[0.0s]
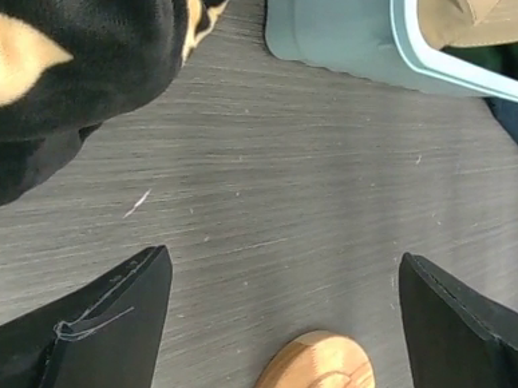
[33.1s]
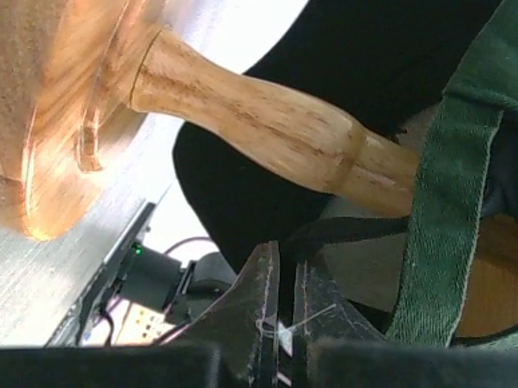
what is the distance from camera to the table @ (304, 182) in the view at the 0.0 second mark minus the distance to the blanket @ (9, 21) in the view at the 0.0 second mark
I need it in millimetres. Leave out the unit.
253
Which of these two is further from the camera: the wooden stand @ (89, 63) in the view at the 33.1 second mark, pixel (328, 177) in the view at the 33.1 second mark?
pixel (328, 177) in the view at the 33.1 second mark
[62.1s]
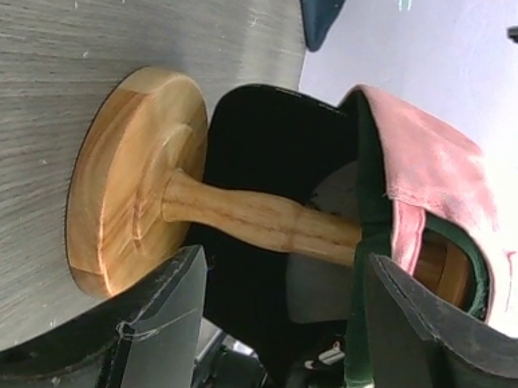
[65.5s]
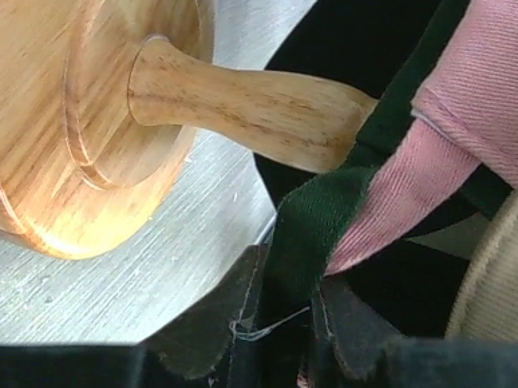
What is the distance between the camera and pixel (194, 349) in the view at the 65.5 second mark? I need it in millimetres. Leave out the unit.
78
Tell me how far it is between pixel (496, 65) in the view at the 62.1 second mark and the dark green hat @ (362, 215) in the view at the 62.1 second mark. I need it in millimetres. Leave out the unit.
701
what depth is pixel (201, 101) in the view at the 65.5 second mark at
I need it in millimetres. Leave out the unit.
193
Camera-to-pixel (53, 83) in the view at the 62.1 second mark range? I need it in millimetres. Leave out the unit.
244
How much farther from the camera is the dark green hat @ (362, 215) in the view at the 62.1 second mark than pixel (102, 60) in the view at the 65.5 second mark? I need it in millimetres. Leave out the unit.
74
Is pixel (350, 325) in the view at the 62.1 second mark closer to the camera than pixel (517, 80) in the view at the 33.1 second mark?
Nope.
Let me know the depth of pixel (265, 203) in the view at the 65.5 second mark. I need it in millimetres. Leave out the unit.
556
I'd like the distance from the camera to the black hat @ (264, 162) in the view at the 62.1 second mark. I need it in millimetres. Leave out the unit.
391
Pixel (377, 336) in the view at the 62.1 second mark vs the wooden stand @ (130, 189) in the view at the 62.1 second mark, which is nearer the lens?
pixel (377, 336) in the view at the 62.1 second mark
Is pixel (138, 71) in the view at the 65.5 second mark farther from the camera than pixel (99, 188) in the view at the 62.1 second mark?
Nope.
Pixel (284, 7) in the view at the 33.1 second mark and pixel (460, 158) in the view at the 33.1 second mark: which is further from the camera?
pixel (284, 7) in the view at the 33.1 second mark
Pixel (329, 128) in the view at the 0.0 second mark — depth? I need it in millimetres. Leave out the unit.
465
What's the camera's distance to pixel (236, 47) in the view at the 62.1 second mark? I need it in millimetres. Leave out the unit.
487
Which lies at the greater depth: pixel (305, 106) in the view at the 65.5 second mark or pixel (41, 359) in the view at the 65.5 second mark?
pixel (305, 106) in the view at the 65.5 second mark
